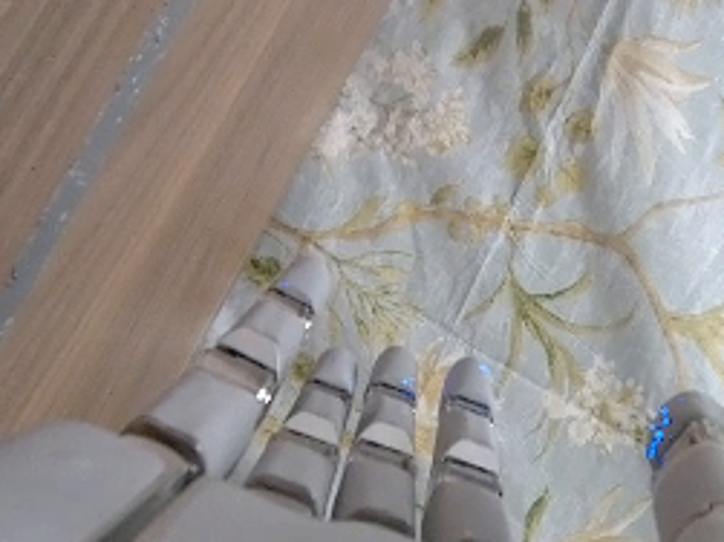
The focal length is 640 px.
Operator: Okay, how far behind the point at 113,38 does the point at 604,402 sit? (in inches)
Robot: Around 10.1 inches, I think.
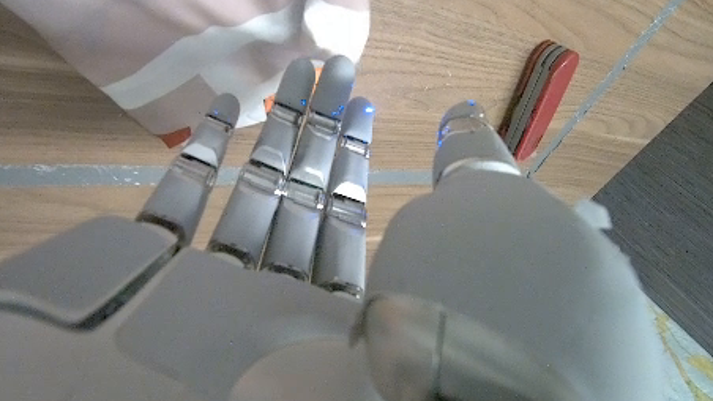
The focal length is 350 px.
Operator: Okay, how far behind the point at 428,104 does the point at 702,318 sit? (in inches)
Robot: Around 46.5 inches, I think.
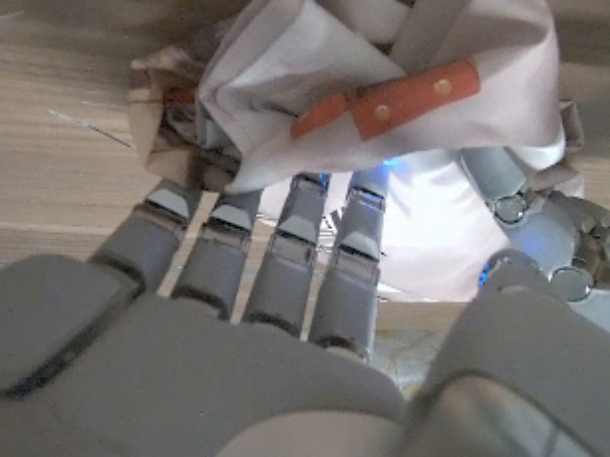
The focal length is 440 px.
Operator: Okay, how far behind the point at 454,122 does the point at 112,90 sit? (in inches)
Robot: Around 2.5 inches, I think.
